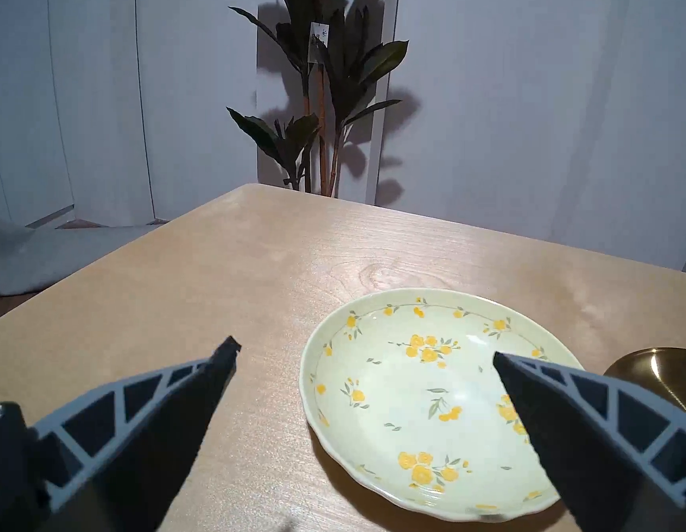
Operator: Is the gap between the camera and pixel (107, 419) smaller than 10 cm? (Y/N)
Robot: Y
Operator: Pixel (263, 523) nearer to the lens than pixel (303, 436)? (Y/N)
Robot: Y
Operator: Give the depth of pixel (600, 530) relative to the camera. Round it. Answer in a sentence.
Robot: Pixel (600, 530) sits about 6 cm away.
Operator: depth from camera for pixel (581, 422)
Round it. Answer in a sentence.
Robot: Its depth is about 7 cm.
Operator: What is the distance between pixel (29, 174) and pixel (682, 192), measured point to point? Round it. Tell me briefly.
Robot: roughly 292 cm
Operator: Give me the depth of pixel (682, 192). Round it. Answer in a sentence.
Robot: The camera is 117 cm from pixel (682, 192).
